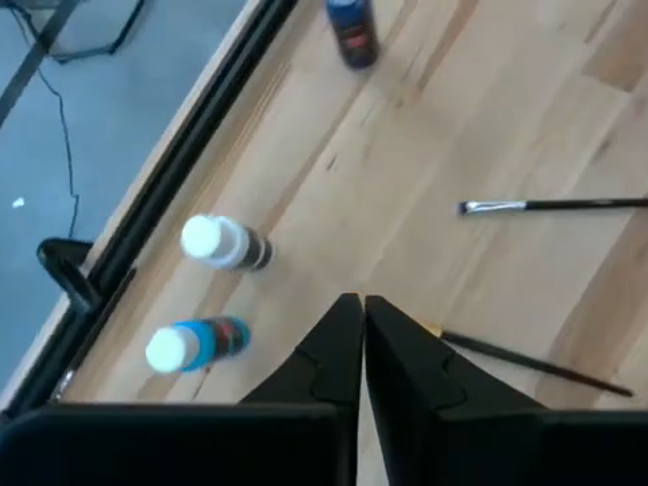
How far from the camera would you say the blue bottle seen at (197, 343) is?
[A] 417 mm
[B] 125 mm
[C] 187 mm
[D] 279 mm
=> D
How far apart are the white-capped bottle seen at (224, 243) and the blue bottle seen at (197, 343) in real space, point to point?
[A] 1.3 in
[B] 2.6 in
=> B
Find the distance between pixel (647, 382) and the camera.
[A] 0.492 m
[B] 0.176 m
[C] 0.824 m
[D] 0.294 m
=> D
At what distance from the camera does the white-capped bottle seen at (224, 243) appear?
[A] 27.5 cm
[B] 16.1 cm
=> A
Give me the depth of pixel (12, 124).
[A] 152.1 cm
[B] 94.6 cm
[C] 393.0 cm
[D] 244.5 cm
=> A
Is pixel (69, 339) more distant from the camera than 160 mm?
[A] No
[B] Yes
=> B
